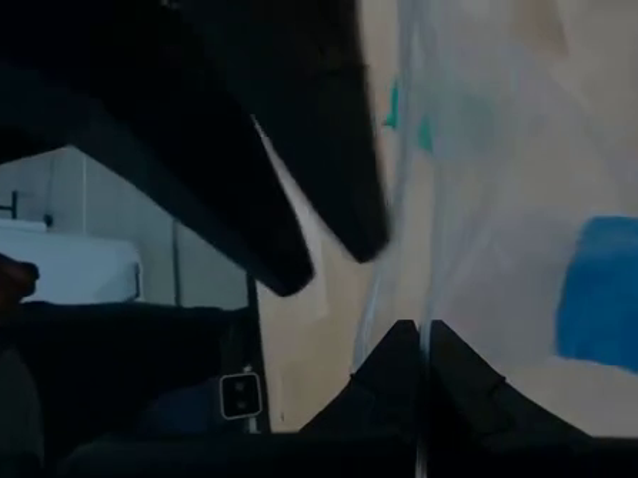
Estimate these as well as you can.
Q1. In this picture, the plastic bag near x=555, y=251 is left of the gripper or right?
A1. That's right.

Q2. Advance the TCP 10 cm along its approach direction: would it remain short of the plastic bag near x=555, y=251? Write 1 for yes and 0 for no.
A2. 1

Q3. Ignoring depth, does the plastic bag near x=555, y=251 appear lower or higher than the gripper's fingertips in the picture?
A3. In the picture, the plastic bag near x=555, y=251 appears higher than the gripper's fingertips.

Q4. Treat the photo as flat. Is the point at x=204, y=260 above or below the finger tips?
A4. The point at x=204, y=260 appears above the finger tips in the photo.

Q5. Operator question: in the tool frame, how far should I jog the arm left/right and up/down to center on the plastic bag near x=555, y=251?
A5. Move the gripper 10.4 cm right and 3.9 cm down.

